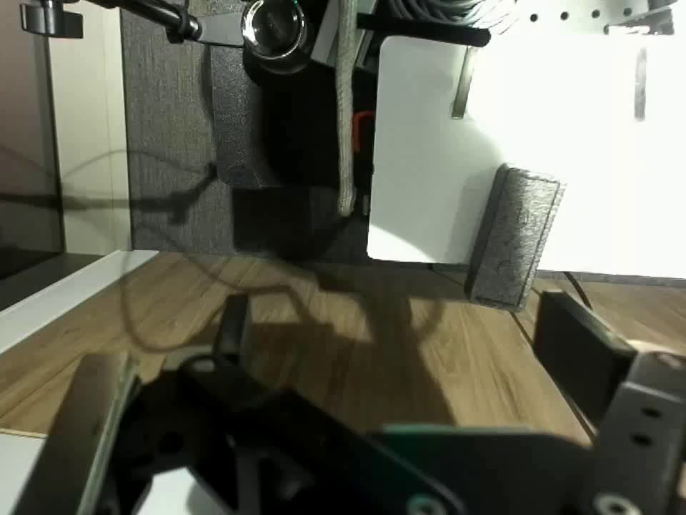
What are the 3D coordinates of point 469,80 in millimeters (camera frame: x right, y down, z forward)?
(109, -154, 468)

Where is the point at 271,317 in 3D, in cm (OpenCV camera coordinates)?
(-15.1, 12.8, 110.2)

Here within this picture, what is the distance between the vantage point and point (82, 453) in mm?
83

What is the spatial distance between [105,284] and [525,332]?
3.180 feet

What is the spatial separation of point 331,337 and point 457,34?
0.673m

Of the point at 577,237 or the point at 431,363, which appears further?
the point at 431,363

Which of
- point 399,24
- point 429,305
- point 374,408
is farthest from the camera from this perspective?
point 429,305

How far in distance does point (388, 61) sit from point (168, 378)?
1.368 ft

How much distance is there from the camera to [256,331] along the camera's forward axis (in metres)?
1.036

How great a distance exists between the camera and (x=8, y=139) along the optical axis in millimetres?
1397

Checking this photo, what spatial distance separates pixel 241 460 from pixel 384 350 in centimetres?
89.9

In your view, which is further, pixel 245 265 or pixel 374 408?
pixel 245 265

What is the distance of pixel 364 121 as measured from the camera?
0.495m

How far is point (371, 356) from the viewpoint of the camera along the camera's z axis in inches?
37.43

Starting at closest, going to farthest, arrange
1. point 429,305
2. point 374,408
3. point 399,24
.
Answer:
point 399,24, point 374,408, point 429,305

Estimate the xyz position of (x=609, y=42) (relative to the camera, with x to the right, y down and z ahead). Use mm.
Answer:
(221, -179, 455)

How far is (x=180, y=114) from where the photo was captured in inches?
56.78

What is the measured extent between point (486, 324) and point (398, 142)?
0.728 metres

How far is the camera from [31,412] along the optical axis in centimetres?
72.5

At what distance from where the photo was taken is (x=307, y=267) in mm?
1443

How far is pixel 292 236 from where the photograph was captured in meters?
1.491

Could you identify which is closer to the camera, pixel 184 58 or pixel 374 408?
pixel 374 408

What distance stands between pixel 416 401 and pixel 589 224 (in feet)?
1.391
